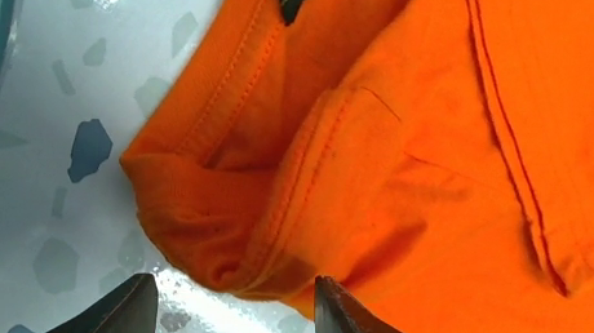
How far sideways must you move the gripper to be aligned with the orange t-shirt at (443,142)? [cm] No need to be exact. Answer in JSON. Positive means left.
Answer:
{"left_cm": -8}
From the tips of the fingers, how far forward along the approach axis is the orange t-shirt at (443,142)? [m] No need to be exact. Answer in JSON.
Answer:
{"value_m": 0.06}
